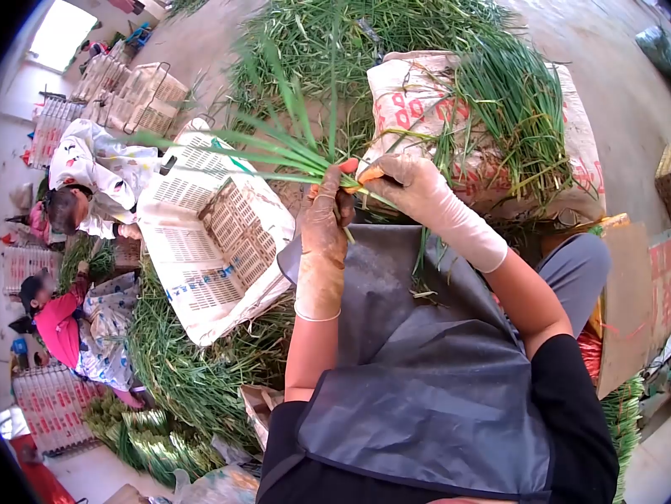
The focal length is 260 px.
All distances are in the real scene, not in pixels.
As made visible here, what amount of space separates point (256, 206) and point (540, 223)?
3.147 feet

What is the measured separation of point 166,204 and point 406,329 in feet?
3.64

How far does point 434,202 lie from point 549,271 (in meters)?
0.37

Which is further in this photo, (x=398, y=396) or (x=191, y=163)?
(x=191, y=163)

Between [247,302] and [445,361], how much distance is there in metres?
0.51

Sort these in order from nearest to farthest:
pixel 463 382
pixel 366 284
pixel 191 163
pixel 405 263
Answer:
pixel 463 382
pixel 366 284
pixel 405 263
pixel 191 163

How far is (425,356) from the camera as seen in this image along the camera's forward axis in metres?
0.33

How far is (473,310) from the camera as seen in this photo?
41.0 cm

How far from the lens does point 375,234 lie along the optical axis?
484 mm

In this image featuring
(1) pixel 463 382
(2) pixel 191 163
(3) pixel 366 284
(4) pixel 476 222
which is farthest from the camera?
(2) pixel 191 163

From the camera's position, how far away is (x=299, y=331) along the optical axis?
1.181 feet

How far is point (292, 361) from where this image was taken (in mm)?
368

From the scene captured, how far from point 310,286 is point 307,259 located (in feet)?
0.11

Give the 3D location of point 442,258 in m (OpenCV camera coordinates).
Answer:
(0.207, 0.013, 0.468)

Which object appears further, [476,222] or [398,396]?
[476,222]

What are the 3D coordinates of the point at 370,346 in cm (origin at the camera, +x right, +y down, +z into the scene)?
(6.0, 16.7, 43.4)

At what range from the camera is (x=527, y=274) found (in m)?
0.27

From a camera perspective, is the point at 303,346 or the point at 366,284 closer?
the point at 303,346

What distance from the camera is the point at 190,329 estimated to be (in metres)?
0.69

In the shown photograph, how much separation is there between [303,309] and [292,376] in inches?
4.58

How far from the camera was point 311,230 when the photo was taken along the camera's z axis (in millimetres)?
308

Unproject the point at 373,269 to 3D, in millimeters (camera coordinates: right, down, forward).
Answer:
(72, 33, 480)

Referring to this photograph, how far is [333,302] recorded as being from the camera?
345 mm
